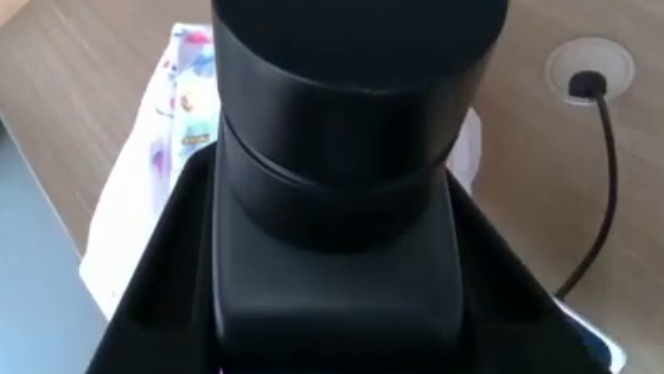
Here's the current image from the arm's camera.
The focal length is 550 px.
Input: the depth at the spot at (545, 7), in millimetres?
Output: 476 mm, roughly.
Input: For the spot at (412, 273) and the spot at (546, 26), which is farther from the camera?
Output: The spot at (546, 26) is the more distant one.
Input: Estimate the camera's range to the spot at (496, 307). I need it in millimetres.
Output: Its depth is about 91 mm.
Input: Where along the depth axis is the spot at (592, 83), counting from the camera, in millimetres?
Output: Close to 433 mm.
Input: How long would a straight line from the spot at (427, 172) to the spot at (496, 307) be, in millimetres?
Output: About 31 mm.
Input: How far away from the viewer does the spot at (427, 172) sit, in millimetres?
Output: Around 74 mm.
Input: Quick check: how far is the spot at (412, 273) from the spot at (590, 371), in millimetres?
Output: They're about 26 mm apart.
